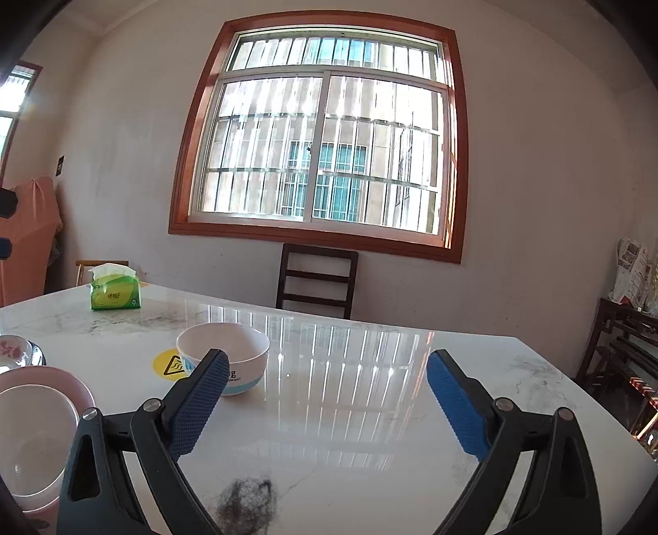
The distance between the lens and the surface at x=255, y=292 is 1.175 m.
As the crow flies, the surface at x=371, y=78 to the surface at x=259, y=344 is 1.534 m.
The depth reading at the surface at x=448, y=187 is 1.127 m.
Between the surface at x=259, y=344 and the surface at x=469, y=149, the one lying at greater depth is the surface at x=469, y=149.
